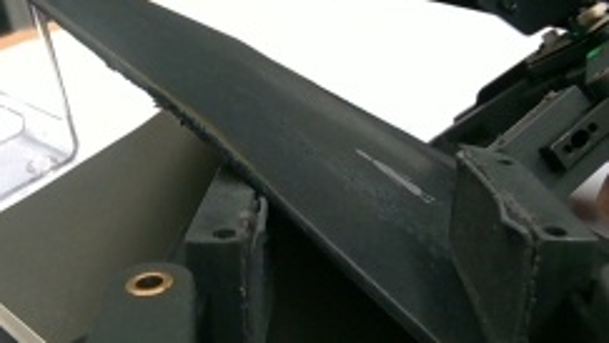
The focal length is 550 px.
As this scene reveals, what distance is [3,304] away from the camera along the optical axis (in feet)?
0.609

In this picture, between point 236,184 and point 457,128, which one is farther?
point 457,128

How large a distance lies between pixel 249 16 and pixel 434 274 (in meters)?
0.426

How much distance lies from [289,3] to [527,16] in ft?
1.059

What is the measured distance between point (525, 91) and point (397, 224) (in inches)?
5.88

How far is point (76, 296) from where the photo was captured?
18.7 cm

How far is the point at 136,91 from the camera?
366 millimetres

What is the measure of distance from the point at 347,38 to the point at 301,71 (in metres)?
0.073

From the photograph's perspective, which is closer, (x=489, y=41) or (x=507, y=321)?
(x=507, y=321)

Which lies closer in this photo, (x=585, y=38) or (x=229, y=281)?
(x=229, y=281)

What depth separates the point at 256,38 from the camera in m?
0.442

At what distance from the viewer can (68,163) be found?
29.6 cm

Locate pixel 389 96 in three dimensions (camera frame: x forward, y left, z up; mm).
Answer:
(366, -57, 51)

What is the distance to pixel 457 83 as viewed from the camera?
0.381m

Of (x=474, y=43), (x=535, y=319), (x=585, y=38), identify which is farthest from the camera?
(x=474, y=43)

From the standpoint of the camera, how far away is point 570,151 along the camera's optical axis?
0.509 ft

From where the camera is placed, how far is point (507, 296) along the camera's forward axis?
7.7 centimetres

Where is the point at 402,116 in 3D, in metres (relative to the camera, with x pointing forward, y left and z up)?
(0.343, -0.062, 0.035)

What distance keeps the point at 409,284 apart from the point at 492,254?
1.4 centimetres

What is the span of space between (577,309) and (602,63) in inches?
5.16

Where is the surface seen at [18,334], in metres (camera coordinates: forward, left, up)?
(0.194, 0.101, -0.058)

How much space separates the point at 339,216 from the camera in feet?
0.305

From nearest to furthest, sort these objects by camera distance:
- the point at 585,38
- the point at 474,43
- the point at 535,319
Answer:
the point at 535,319 → the point at 585,38 → the point at 474,43
